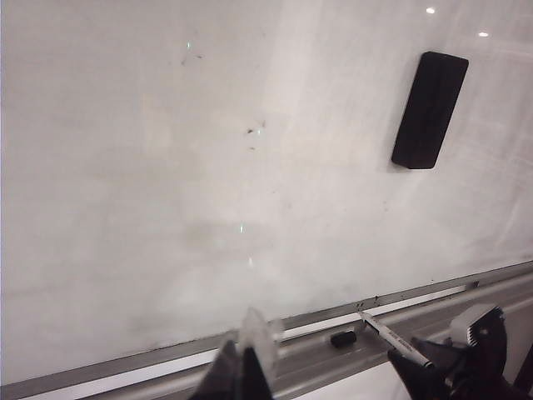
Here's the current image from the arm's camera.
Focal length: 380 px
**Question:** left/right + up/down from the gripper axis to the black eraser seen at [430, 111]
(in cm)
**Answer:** 17.6 to the right and 3.5 down

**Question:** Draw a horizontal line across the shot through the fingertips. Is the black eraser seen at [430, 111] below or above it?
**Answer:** above

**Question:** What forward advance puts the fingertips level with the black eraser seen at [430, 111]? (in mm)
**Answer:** 344

